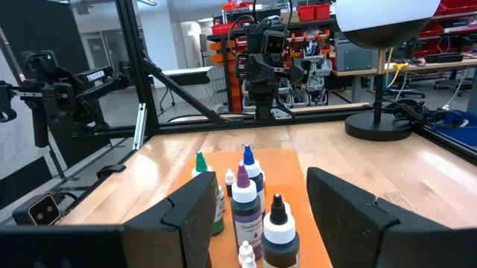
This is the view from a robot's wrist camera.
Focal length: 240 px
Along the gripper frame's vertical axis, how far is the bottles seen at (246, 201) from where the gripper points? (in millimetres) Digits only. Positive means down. 103
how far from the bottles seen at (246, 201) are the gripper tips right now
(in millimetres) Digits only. 159
